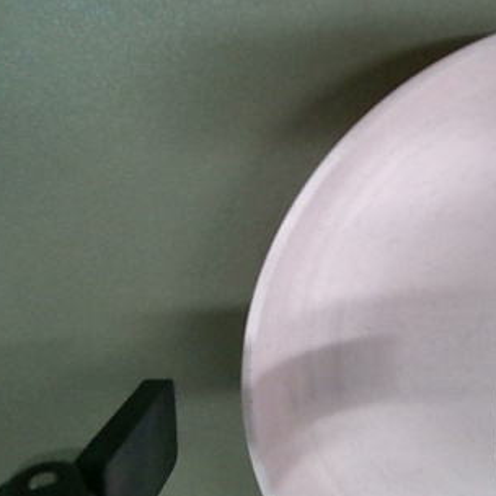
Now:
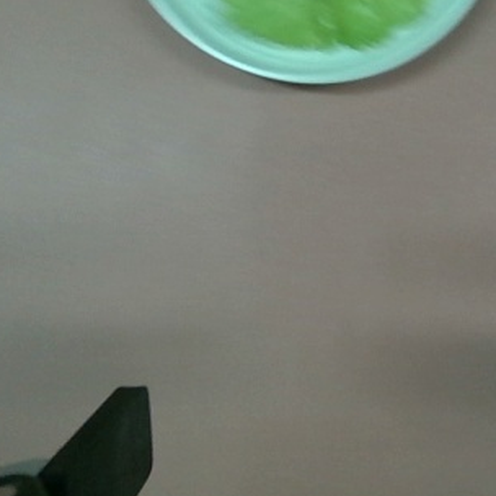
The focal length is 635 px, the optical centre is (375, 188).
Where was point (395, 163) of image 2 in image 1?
out of view
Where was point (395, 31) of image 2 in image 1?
out of view
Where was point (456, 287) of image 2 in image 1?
out of view
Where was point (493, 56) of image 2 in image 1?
out of view
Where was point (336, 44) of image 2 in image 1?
out of view
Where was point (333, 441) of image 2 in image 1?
out of view
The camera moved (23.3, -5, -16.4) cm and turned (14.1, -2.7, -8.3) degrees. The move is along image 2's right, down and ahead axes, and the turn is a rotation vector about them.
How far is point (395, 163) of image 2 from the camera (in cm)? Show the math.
In image 1: out of view, so can't triangulate
Depth by eye ~ 34.8 cm
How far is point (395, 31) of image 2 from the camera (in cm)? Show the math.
In image 1: out of view, so can't triangulate
Depth by eye ~ 33.5 cm
